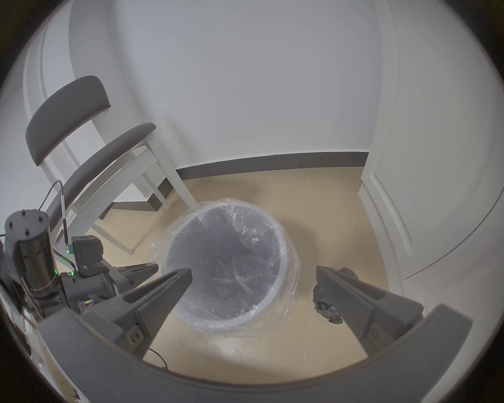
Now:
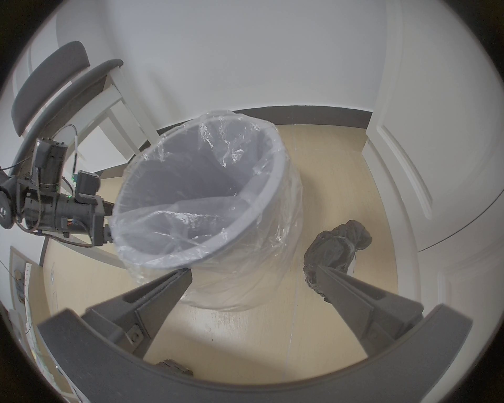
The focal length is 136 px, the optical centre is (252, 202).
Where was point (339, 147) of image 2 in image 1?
[338, 190]
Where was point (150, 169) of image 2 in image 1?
[195, 231]
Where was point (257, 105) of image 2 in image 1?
[265, 154]
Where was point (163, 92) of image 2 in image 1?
[181, 137]
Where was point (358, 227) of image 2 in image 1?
[348, 271]
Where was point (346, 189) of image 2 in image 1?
[345, 229]
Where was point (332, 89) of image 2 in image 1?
[331, 137]
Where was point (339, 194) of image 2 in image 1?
[339, 235]
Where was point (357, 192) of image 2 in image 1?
[354, 232]
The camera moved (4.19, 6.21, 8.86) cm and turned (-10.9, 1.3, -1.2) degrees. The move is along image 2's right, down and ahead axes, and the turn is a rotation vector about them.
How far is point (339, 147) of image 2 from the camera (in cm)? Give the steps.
Same point in image 1: (338, 190)
Lens distortion: too large to triangulate
Estimated depth ≈ 45.0 cm
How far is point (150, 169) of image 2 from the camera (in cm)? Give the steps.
Same point in image 1: (195, 231)
Lens distortion: too large to triangulate
Estimated depth ≈ 19.1 cm
